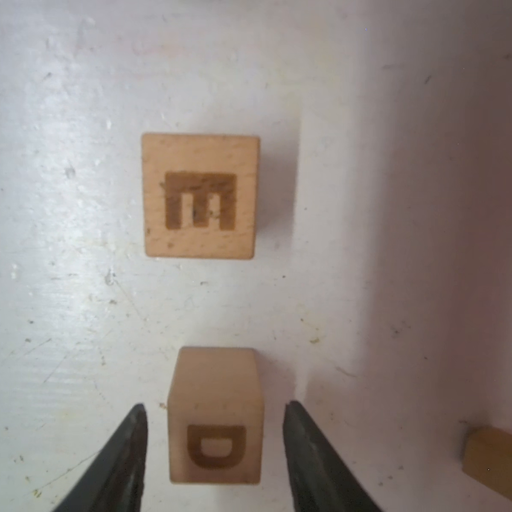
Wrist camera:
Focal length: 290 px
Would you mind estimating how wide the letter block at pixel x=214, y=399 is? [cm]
Approximately 2.9 cm.
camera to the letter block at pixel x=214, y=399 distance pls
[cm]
Approximately 8.9 cm.
